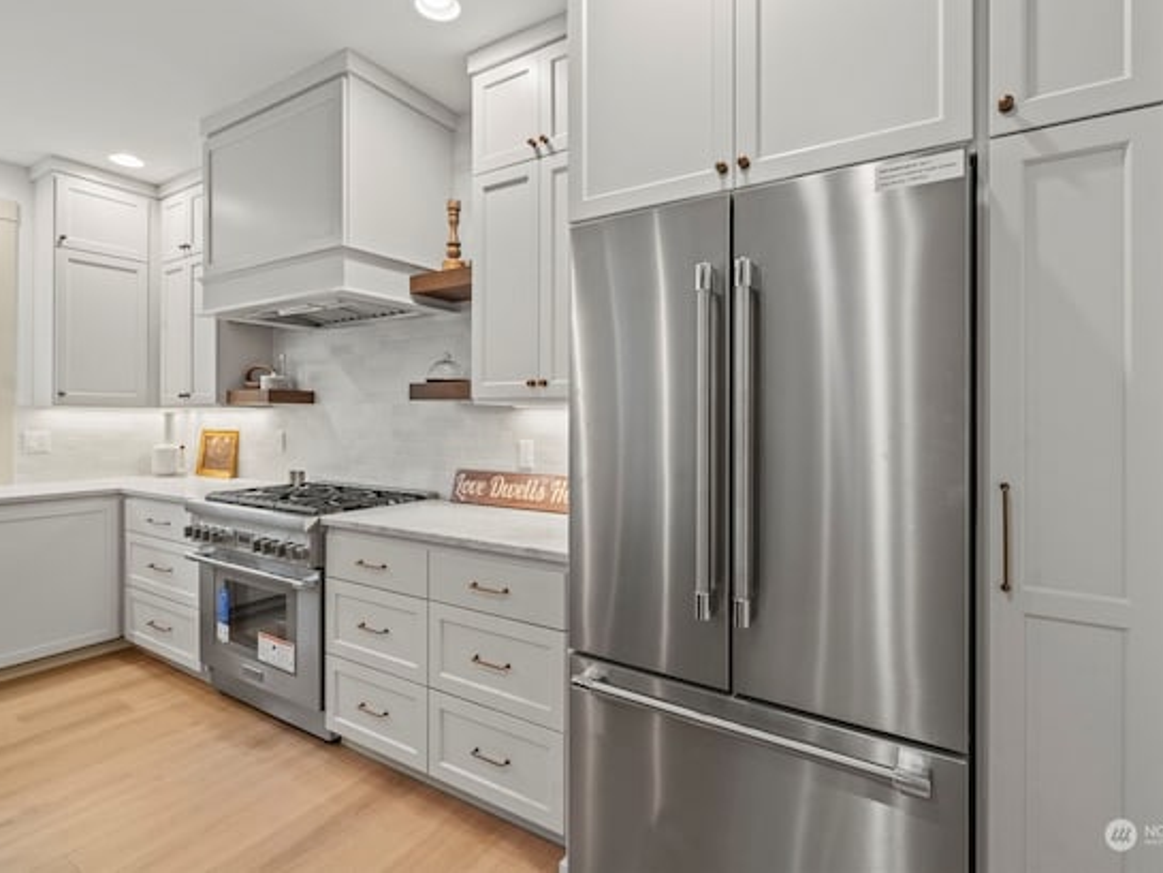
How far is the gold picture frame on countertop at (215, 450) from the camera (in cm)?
393.4
